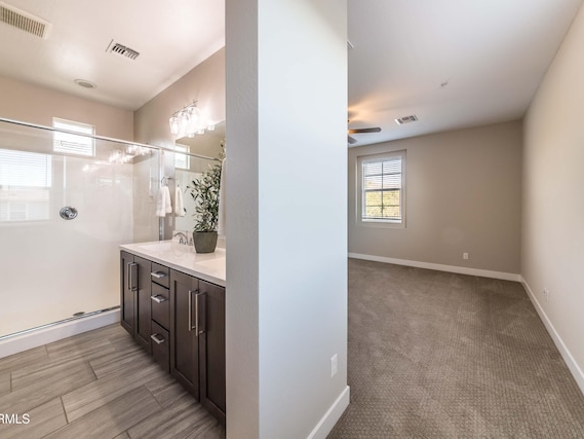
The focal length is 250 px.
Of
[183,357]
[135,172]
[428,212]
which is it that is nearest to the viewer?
[183,357]

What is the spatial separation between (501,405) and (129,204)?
13.0 feet

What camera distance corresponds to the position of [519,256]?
4159 mm

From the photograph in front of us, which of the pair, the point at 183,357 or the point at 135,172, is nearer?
the point at 183,357

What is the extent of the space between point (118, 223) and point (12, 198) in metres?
0.93

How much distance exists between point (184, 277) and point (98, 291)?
2152mm

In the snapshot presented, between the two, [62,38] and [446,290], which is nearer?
[62,38]

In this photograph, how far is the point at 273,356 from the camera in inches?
38.5

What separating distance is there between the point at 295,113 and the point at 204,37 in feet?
6.25

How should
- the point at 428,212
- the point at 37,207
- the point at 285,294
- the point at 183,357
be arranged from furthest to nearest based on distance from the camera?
the point at 428,212
the point at 37,207
the point at 183,357
the point at 285,294

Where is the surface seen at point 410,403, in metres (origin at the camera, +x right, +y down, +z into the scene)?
(0.73, 1.14, 1.55)

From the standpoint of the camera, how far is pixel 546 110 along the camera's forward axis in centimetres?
272

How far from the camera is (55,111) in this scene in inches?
126

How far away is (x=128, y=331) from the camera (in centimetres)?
216

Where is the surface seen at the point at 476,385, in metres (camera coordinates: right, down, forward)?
(1.26, 1.14, 1.73)

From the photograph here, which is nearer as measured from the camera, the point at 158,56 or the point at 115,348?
the point at 115,348

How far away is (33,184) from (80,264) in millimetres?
962

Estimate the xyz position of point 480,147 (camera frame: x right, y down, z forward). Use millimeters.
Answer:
(3306, -1264, 4434)

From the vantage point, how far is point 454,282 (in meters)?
4.11

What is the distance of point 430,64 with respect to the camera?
8.45 ft

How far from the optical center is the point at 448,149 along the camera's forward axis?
473 cm

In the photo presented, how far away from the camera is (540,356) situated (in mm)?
2083

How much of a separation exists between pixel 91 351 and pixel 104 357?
0.63 feet
